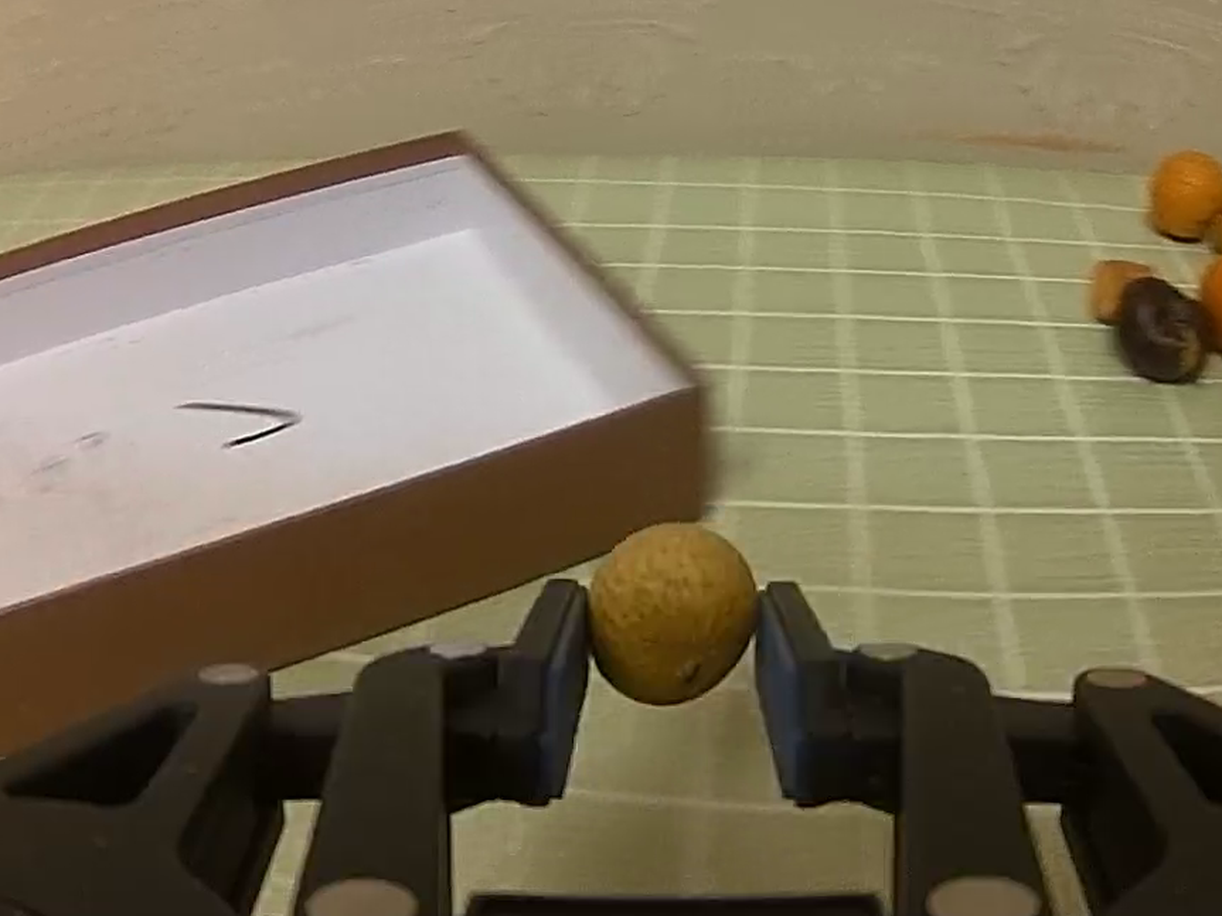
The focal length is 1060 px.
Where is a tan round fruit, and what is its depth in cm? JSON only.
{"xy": [674, 593], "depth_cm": 14.1}
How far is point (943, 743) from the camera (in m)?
0.084
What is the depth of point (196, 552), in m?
0.217
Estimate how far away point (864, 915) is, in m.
0.061
